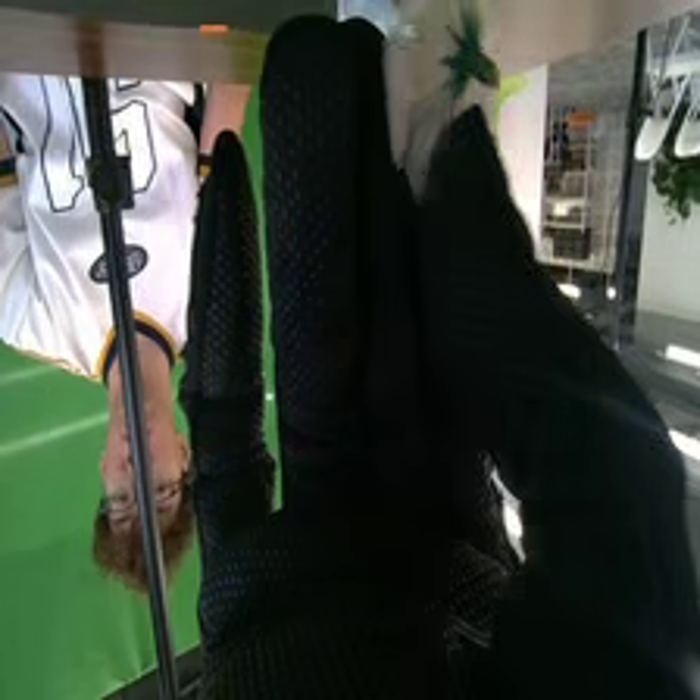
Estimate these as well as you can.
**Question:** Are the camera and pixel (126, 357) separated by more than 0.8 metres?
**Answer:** No

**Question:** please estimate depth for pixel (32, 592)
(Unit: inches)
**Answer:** 40.8

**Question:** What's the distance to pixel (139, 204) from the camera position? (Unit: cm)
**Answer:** 68.6

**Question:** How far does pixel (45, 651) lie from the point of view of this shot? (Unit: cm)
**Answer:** 107.0

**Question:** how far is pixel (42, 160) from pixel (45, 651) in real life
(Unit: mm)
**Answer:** 932

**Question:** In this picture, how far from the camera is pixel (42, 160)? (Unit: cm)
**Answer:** 60.9

